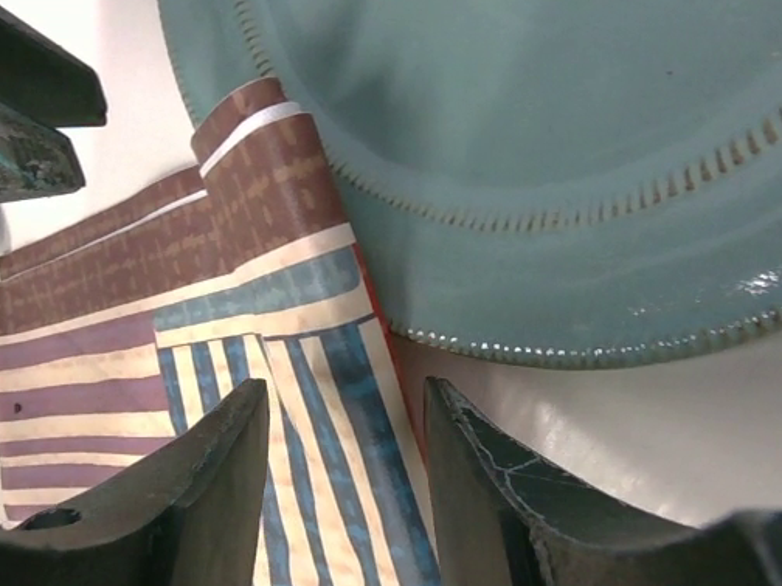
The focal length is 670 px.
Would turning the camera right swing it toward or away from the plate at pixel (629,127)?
toward
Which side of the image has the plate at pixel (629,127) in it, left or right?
right
